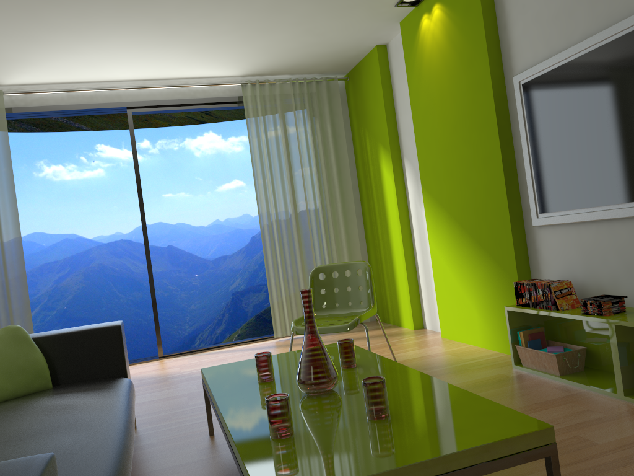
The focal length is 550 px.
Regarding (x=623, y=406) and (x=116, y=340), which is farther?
(x=116, y=340)

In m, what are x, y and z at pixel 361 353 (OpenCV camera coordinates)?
(0.22, 0.57, 2.71)

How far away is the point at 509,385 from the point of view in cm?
303

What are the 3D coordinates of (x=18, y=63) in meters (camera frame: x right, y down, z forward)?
(-2.37, -1.39, 4.37)

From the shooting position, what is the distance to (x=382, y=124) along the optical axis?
5.13 metres

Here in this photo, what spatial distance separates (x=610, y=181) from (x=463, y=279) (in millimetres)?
1500

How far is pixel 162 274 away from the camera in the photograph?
1123 centimetres

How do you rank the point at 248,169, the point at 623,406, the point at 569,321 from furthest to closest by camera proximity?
the point at 248,169 > the point at 569,321 > the point at 623,406

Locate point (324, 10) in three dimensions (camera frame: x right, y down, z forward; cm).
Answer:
(6, -171, 412)

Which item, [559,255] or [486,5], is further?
[486,5]

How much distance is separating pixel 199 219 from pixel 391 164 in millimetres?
7153

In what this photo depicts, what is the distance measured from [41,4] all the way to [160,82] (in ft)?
6.02

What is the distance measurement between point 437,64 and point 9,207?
3803 millimetres

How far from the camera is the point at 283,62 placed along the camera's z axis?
17.0ft

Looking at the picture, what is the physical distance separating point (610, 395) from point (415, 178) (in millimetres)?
2611

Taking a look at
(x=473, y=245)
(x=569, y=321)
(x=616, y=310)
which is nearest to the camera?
(x=616, y=310)

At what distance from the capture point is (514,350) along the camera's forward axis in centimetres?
334

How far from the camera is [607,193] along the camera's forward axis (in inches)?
111

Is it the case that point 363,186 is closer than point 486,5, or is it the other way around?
point 486,5

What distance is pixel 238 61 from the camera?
498 cm

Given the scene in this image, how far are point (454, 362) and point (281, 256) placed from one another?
2298 millimetres

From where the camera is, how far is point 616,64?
2672 millimetres

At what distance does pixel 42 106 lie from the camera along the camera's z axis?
502 centimetres
